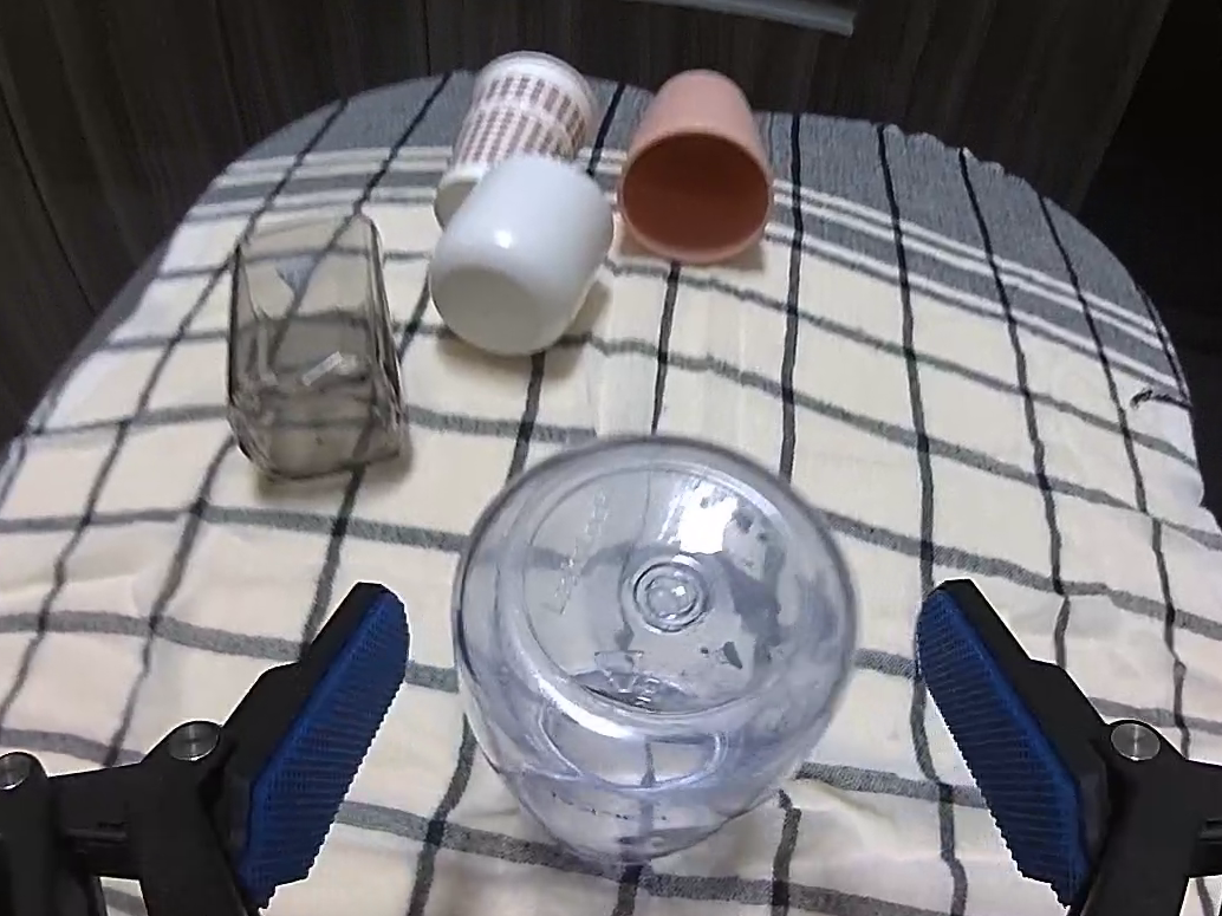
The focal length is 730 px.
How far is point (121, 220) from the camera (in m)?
0.841
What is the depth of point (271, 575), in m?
0.231
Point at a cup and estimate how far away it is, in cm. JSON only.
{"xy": [517, 261], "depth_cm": 27.3}
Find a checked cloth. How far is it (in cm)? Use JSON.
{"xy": [930, 346], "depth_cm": 34.7}
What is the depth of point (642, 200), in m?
0.355
